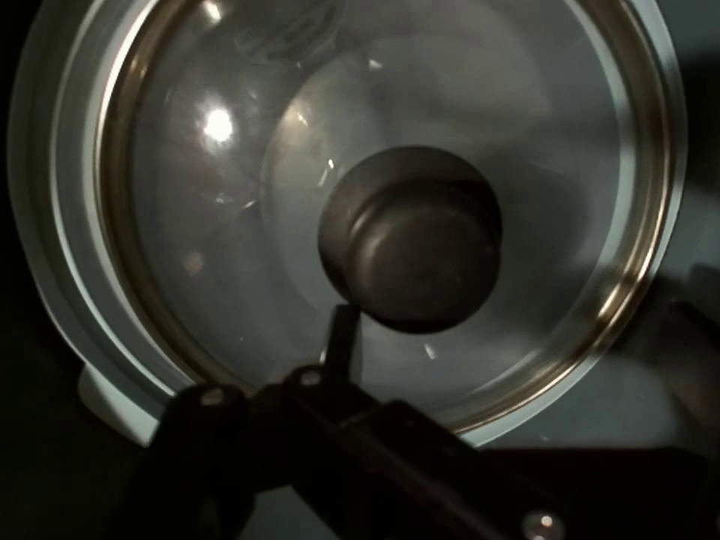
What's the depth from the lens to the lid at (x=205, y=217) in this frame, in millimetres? Somewhere near 197 mm.
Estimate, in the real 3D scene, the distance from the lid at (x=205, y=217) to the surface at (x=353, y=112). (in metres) Estimated: 0.063 m.
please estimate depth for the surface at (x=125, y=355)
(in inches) Approximately 8.1 in.
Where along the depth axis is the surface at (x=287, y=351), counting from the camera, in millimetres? It's roughly 214 mm from the lens.
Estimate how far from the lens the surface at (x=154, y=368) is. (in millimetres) About 207 mm from the camera.
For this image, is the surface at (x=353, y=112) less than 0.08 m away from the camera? no
